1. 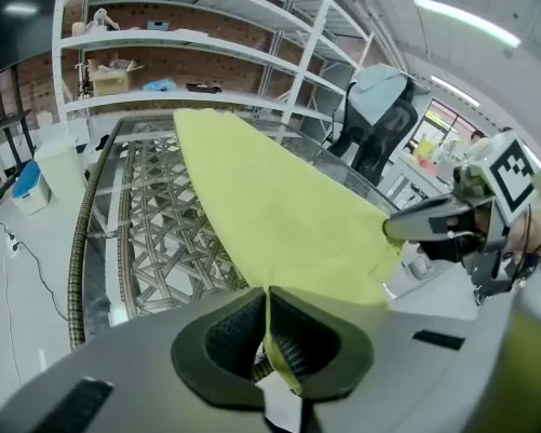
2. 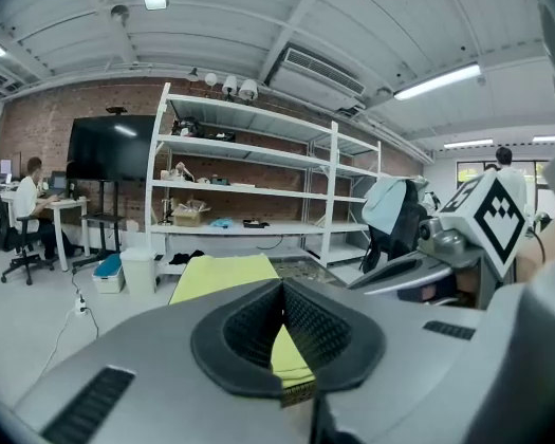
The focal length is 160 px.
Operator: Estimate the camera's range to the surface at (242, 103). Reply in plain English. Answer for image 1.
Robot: About 123.1 cm from the camera.
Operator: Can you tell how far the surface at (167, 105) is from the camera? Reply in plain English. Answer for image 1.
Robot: About 130.0 cm.
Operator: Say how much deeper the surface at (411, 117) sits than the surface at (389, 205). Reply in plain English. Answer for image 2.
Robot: Just about 143.7 cm.
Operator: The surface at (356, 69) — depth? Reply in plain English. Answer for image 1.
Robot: Roughly 158.4 cm.
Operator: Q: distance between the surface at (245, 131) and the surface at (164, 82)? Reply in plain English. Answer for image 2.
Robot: I get 137.3 cm.
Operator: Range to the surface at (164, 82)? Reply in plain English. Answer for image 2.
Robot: That's 138.8 cm.
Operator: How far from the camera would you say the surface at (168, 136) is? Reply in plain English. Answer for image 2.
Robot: 114.6 cm.
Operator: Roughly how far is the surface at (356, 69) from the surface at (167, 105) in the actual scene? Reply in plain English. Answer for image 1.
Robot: Roughly 241.1 cm.
